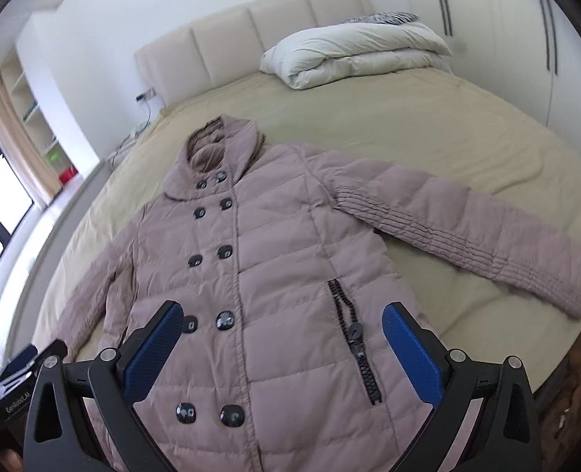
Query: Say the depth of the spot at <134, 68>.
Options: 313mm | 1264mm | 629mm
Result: 1264mm
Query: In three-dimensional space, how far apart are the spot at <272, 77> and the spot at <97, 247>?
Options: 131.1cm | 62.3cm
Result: 131.1cm
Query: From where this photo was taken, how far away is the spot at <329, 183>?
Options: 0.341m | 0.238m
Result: 0.341m
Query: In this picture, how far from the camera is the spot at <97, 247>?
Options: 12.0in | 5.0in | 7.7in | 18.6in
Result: 18.6in
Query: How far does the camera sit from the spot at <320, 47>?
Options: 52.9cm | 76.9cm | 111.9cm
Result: 76.9cm
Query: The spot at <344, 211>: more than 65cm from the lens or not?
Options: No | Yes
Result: No
